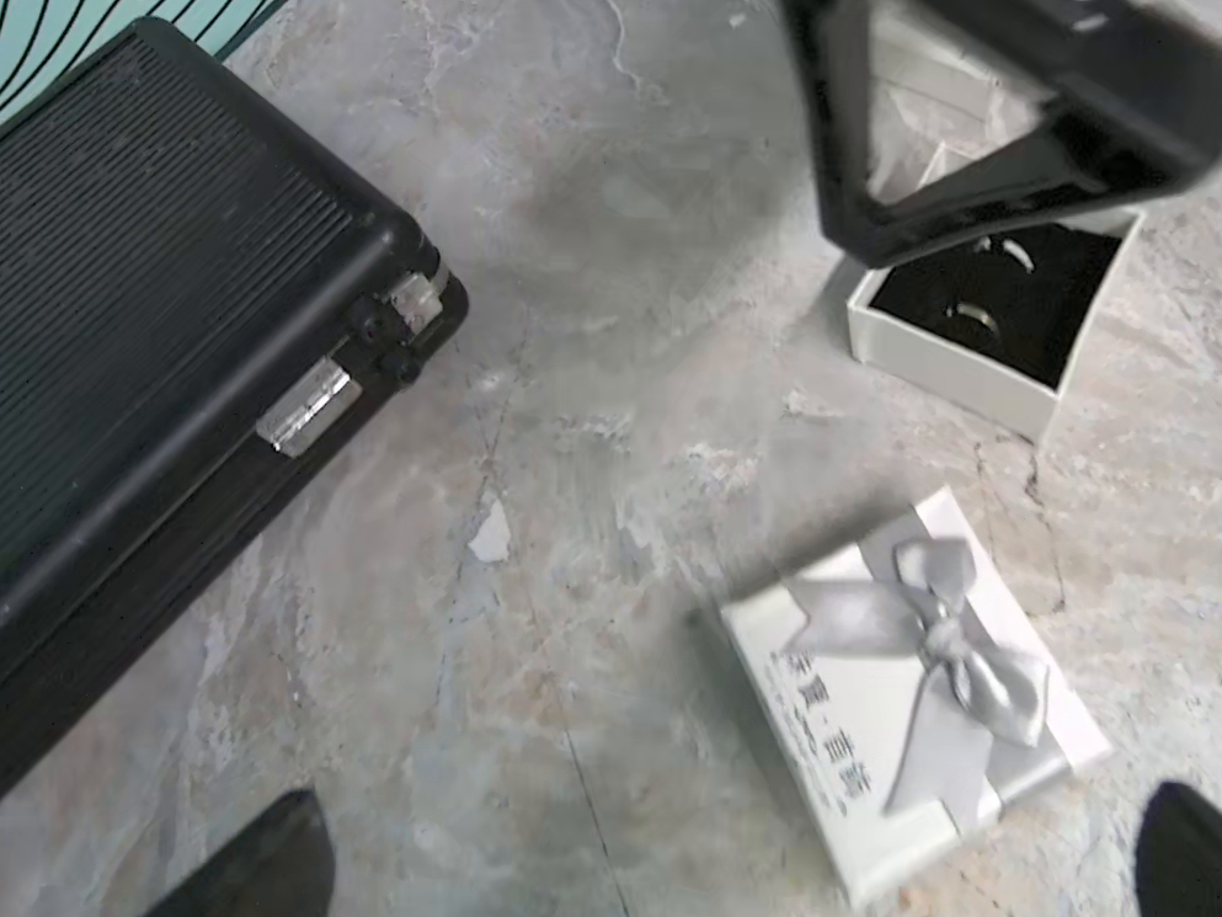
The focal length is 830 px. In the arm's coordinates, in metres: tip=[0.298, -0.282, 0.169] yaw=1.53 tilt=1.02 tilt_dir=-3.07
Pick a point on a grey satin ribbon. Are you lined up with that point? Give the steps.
Grey satin ribbon: pixel (982, 742)
Where the gripper would land, going straight down: (832, 838)
Gap right in the picture ≈ 0.037 m
Gap up in the picture ≈ 0.019 m
Picture right, in the arm's axes = (cos(yaw), sin(yaw)) = (cos(1.53), sin(1.53)) = (0.041, 0.999)
Picture up, in the arm's axes = (-sin(yaw), cos(yaw)) = (-0.999, 0.041)
Move = gap right * picture right + gap up * picture up = 0.037 * (0.041, 0.999) + 0.019 * (-0.999, 0.041) = (-0.017, 0.038) m
Target = tip + move = (0.298, -0.282) + (-0.017, 0.038) = (0.281, -0.244) m
Length of the move = sqrt((-0.017)^2 + 0.038^2) = 0.042 m
Lined up (within 0.02 m)? 0.042 >= 0.02, so no
